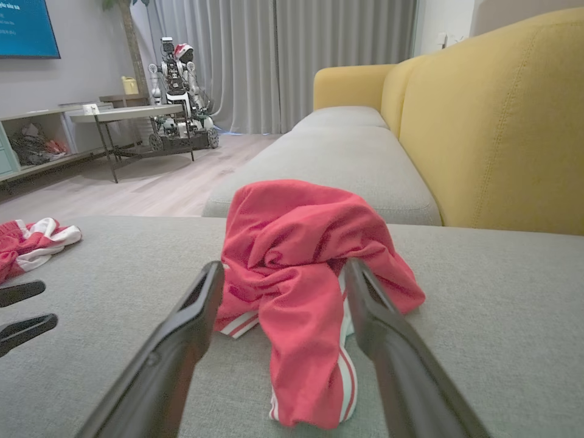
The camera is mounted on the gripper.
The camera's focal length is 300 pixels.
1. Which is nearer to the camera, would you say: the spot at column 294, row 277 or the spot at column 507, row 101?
The spot at column 294, row 277
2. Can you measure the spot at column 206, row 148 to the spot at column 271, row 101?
1.13m
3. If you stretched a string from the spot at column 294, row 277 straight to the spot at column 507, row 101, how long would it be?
0.48m
